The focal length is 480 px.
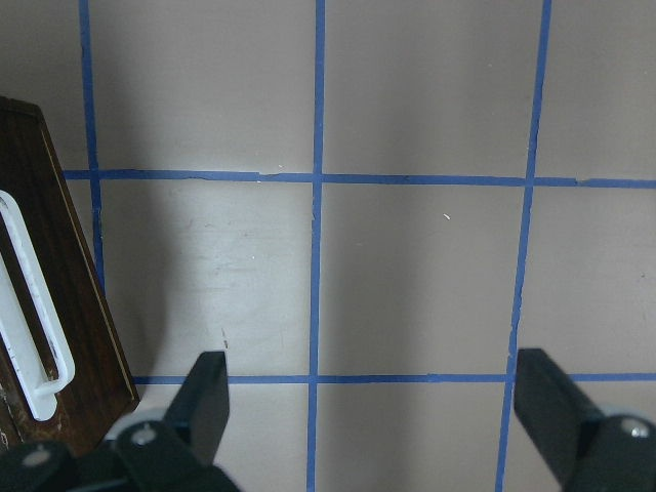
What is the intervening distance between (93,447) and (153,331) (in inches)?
5.34

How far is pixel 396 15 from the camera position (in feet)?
1.626

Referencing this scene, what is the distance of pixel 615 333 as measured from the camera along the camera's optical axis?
1.914 feet

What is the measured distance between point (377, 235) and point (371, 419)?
0.227 m

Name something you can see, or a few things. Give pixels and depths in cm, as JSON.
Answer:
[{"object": "drawer", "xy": [88, 318], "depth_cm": 48.8}]

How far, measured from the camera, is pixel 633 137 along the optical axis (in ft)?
1.760

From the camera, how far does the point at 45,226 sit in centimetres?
45.3

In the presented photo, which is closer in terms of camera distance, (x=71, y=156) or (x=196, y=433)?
(x=196, y=433)

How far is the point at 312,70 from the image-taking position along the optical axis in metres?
0.502

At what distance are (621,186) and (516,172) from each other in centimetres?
12.6

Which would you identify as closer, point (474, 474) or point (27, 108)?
point (27, 108)

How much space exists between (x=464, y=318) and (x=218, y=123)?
35.5 cm

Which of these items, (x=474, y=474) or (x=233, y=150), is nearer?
(x=233, y=150)

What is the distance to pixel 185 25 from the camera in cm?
48.6

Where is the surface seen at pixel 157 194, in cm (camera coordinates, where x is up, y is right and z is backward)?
(5.4, -19.3, -51.8)

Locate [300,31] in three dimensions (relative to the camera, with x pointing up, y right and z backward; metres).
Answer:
(0.219, -0.037, -0.494)

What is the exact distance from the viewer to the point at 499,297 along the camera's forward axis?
565 mm

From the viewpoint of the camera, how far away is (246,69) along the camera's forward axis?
49.8 cm
